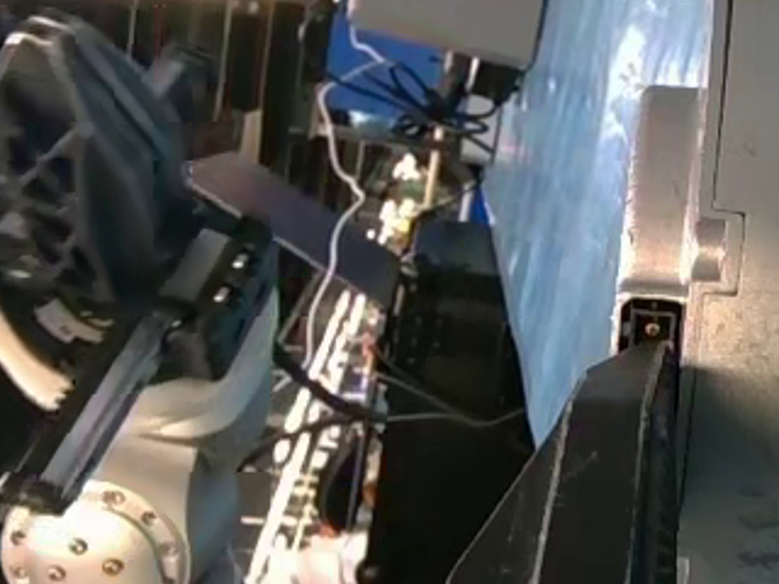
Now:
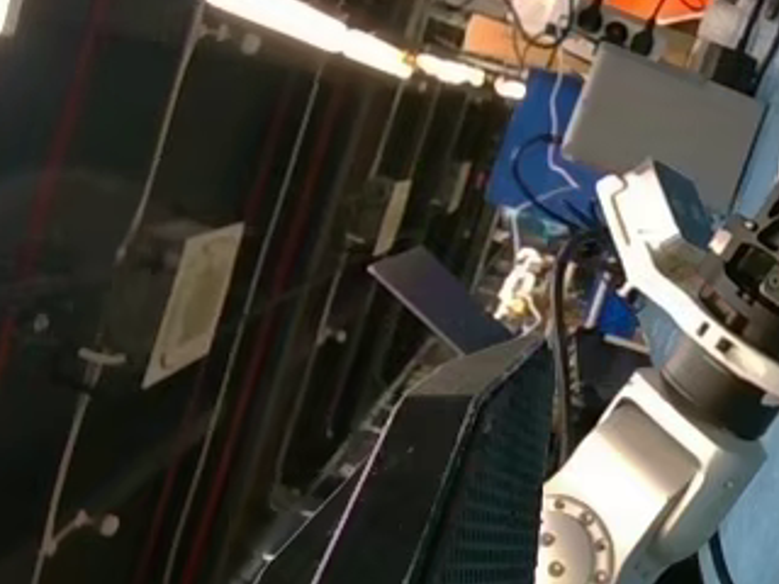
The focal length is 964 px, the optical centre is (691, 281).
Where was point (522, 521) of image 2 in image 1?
on the gripper
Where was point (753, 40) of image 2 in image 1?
out of view
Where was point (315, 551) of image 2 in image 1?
on the gripper
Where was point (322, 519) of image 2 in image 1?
on the gripper
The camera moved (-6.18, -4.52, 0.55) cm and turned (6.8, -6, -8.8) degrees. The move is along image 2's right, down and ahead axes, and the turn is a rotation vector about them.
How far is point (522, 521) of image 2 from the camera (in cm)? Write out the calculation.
Match in image 1: it moves with the camera, so can't triangulate
Depth by eye: about 8.7 cm
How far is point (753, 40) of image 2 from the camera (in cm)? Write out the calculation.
Match in image 1: out of view, so can't triangulate
Depth by eye: about 111.6 cm
